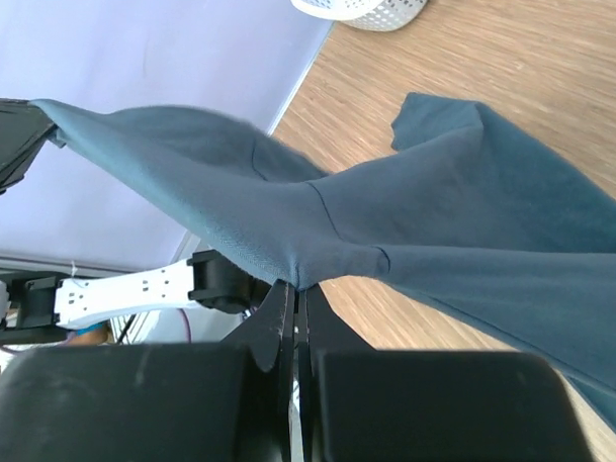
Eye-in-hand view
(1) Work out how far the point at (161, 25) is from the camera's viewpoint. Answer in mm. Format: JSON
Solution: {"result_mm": 606}
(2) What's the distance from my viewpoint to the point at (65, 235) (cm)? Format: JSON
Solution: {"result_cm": 73}
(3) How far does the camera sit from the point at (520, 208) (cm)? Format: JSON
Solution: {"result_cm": 38}
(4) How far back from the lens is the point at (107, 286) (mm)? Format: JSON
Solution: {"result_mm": 528}
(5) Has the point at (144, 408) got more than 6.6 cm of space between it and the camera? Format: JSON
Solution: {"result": false}
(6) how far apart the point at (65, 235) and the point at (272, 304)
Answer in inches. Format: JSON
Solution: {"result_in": 30}
